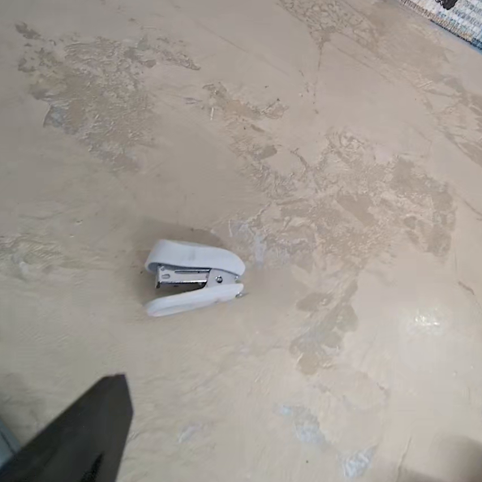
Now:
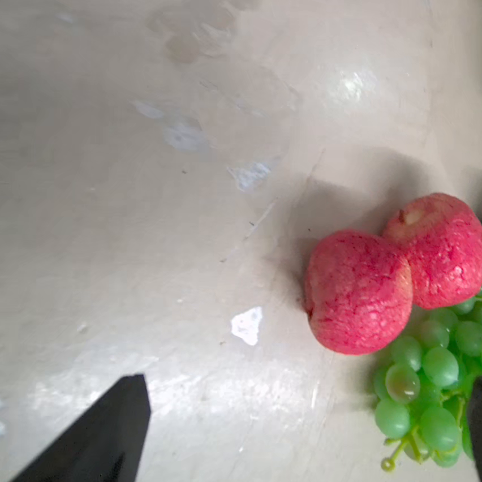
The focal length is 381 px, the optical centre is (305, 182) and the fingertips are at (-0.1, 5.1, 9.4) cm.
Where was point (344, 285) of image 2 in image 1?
out of view
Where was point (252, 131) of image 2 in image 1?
[354, 425]
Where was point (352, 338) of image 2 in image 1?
out of view
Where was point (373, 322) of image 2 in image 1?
out of view
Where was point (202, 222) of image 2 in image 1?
out of view
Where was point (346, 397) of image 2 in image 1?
out of view
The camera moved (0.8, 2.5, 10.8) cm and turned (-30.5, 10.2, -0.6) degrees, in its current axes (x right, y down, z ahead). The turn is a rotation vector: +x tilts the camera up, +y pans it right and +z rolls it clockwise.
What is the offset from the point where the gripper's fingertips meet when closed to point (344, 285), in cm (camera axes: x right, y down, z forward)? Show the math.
In image 1: out of view, so can't triangulate
Estimated depth ≈ 16.6 cm
Right of the camera ≈ 1.7 cm
Down from the camera ≈ 4.2 cm
Offset = (right, down, depth) - fingertips = (1.7, 4.2, 16.6) - (-0.1, 5.1, 9.4) = (1.8, -0.9, 7.2) cm
Between the fingers? no
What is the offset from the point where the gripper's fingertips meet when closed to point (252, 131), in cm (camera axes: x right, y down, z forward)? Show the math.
In image 1: (354, 425)
Lens distortion: small, but non-square pixels can throw off triangulation
Estimated depth ≈ 18.9 cm
Right of the camera = (x - centre x) · depth / focal length = (252 - 305) · 18.9 / 381 = -2.6 cm
Down from the camera = (y - centre y) · depth / focal length = (131 - 182) · 18.9 / 381 = -2.5 cm
Offset = (right, down, depth) - fingertips = (-2.6, -2.5, 18.9) - (-0.1, 5.1, 9.4) = (-2.5, -7.6, 9.5) cm
Between the fingers? no
